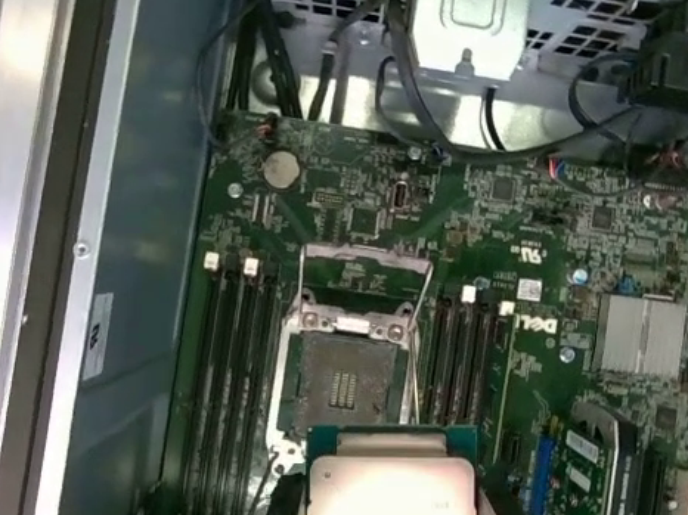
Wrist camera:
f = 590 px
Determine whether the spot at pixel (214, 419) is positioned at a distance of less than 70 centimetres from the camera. yep
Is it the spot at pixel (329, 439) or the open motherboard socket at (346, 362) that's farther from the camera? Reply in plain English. Comparing the open motherboard socket at (346, 362) and the spot at pixel (329, 439), the more distant object is the open motherboard socket at (346, 362).
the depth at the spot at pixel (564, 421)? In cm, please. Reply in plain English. The distance from the camera to the spot at pixel (564, 421) is 30.1 centimetres.
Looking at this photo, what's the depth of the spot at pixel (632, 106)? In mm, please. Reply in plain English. The spot at pixel (632, 106) lies at roughly 307 millimetres from the camera.
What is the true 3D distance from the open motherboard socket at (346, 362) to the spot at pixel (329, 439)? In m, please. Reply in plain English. Measured in 3D, the distance from the open motherboard socket at (346, 362) to the spot at pixel (329, 439) is 0.166 metres.
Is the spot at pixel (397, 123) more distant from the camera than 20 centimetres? yep
